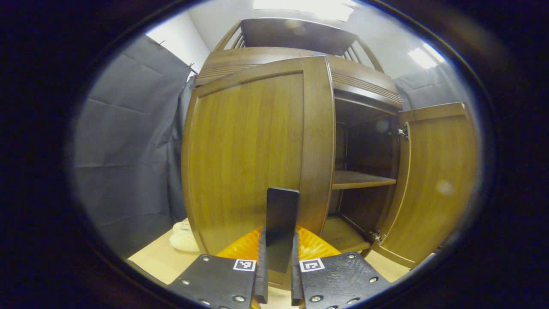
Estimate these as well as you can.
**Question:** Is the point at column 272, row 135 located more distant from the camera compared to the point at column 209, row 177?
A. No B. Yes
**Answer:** A

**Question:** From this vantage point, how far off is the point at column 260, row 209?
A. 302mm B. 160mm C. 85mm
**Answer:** B

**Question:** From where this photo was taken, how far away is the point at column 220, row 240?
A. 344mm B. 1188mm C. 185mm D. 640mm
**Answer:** C

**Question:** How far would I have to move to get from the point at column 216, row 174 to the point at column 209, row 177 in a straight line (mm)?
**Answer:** 15mm

